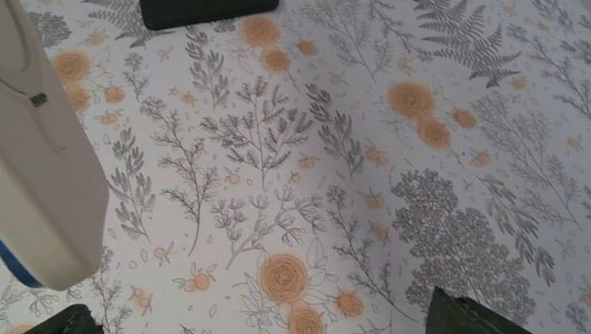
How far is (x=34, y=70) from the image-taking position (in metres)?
0.116

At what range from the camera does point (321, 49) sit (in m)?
0.437

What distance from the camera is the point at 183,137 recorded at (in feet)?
1.221

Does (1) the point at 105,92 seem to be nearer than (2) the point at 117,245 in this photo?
No

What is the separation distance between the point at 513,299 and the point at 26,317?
0.387 m

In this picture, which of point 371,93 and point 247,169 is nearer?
point 247,169

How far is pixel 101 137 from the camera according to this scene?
362 millimetres

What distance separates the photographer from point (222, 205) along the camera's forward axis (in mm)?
349

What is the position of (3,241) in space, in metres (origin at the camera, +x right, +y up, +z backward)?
(-0.067, -0.017, -0.088)

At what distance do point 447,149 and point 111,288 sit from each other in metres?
0.323

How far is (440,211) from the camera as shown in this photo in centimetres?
37.2

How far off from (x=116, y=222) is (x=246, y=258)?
0.113 metres

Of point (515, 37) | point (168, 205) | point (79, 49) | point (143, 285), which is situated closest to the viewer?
point (143, 285)

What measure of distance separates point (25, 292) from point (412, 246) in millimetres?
315

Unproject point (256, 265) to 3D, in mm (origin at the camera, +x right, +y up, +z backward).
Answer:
(-32, -80, -331)

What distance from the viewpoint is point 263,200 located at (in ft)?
1.166

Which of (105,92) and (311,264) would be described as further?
(105,92)

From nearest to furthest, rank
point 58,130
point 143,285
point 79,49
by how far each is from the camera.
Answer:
point 58,130, point 143,285, point 79,49

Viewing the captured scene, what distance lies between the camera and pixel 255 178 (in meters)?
0.363

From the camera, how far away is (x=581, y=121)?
436 millimetres

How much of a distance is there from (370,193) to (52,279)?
11.98 inches

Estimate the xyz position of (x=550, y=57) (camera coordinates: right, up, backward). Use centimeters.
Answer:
(27.7, 11.9, -46.9)

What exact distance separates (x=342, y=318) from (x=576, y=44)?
1.343 feet
